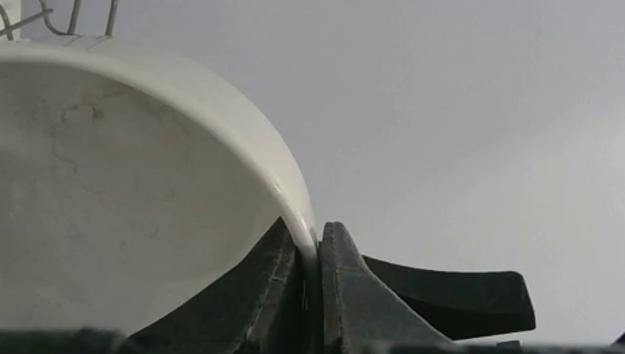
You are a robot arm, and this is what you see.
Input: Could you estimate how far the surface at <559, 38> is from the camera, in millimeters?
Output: 607 mm, roughly.
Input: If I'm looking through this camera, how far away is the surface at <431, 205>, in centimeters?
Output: Roughly 66.7 cm.
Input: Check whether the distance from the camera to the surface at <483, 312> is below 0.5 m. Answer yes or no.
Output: Yes
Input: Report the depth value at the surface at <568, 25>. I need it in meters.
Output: The camera is 0.602 m from the surface at <568, 25>.
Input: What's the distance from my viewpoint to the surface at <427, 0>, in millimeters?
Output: Somewhere near 600 mm.
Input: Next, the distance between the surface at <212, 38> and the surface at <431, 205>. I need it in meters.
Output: Roughly 0.304 m.
